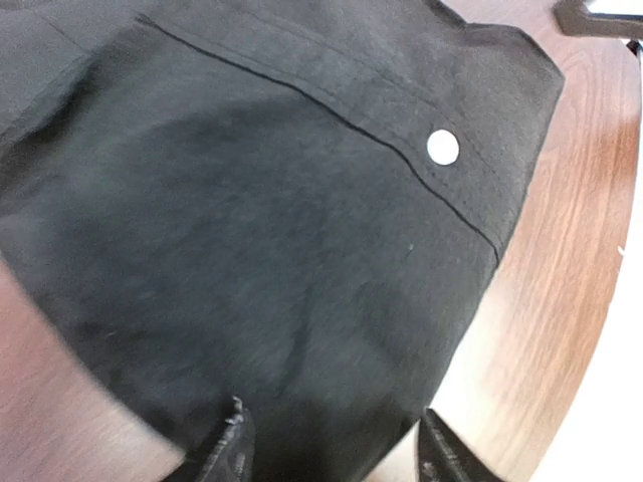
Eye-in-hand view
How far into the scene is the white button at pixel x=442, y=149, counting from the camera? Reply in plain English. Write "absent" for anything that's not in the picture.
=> The white button at pixel x=442, y=149 is at a depth of 0.148 meters.
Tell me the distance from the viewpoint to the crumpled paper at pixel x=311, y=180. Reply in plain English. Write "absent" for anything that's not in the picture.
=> absent
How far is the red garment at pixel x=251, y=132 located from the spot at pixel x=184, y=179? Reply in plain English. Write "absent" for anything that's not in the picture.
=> absent
